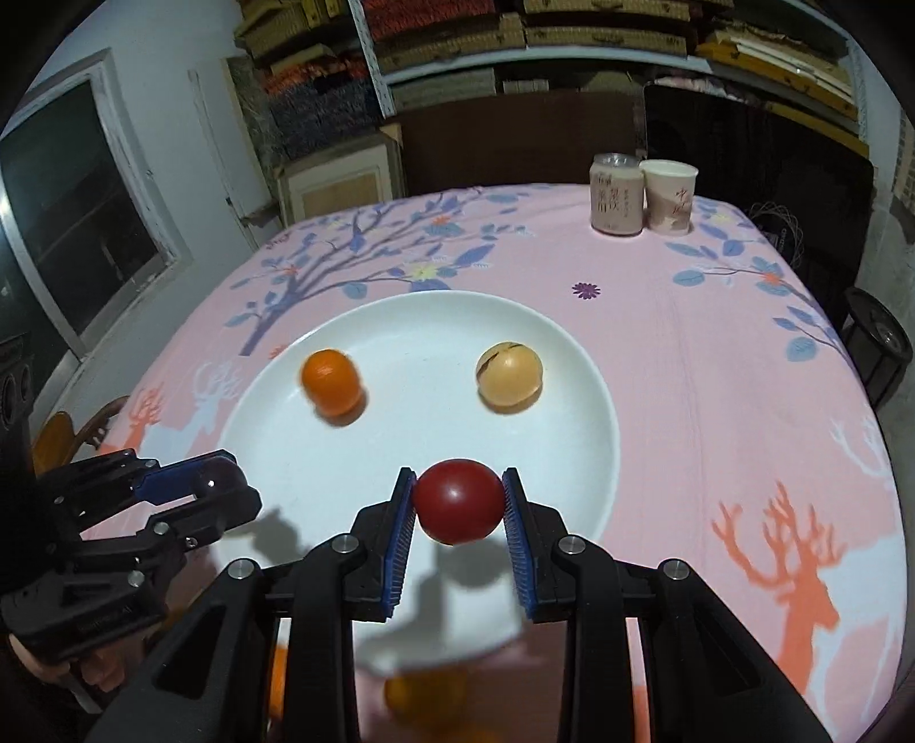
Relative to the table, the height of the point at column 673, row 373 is 0.00 metres.
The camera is 0.18 metres above the table.
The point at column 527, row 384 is 0.03 metres above the table.
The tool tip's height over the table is 0.06 metres.
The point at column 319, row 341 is 0.03 metres above the table.
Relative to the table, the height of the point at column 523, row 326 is 0.03 metres.
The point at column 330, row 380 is 0.04 metres above the table.
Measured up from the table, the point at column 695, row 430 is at 0.00 metres.
